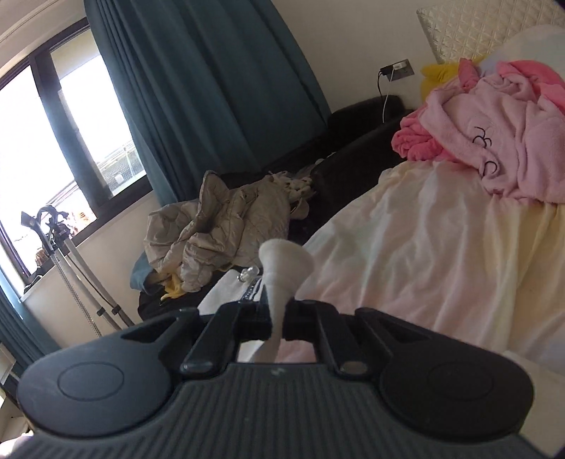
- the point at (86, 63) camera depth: 1121 millimeters
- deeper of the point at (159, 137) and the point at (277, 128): the point at (277, 128)
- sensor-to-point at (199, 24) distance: 1199 millimeters
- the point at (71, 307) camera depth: 1151 millimeters
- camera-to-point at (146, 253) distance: 1214 millimeters
